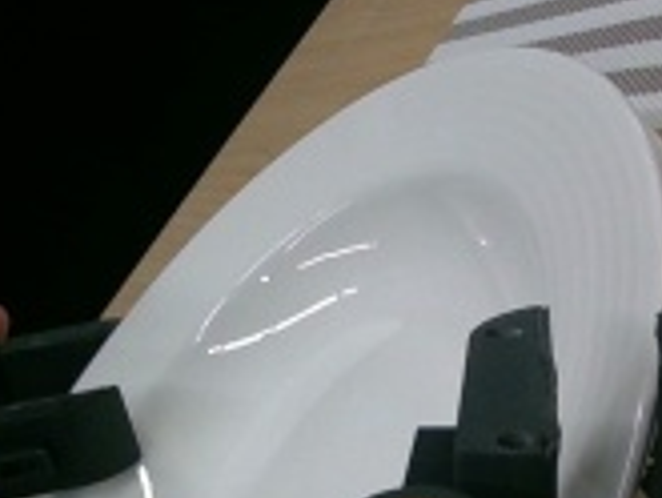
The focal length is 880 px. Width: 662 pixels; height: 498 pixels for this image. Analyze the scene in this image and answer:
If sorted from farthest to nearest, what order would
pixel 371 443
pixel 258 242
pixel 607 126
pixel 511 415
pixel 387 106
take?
pixel 258 242
pixel 387 106
pixel 371 443
pixel 607 126
pixel 511 415

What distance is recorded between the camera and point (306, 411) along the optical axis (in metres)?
0.226

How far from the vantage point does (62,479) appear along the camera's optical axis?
0.787ft

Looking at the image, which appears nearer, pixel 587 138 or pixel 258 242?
pixel 587 138

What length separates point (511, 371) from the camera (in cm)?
8.5

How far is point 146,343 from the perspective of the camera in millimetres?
270

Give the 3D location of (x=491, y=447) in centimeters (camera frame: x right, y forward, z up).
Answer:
(1.3, 7.2, -1.7)

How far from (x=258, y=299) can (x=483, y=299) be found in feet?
0.242

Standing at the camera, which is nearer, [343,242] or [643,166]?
[643,166]

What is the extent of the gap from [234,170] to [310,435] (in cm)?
28.4

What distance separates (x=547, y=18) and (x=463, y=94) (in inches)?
5.28

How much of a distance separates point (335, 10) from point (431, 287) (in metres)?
0.355

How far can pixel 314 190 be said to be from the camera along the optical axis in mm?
239

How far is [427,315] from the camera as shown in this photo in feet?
0.683

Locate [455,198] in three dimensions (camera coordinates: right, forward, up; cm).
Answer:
(2.9, 20.0, 1.1)

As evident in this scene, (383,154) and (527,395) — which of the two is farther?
(383,154)

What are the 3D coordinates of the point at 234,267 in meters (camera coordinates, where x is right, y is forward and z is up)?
(-0.025, 0.253, -0.005)

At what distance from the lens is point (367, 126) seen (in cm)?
22.8

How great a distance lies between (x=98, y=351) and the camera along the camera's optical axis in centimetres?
28.5

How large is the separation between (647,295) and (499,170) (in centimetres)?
7.8

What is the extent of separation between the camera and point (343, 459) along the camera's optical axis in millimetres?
207

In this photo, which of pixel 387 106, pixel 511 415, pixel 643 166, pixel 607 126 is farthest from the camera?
pixel 387 106
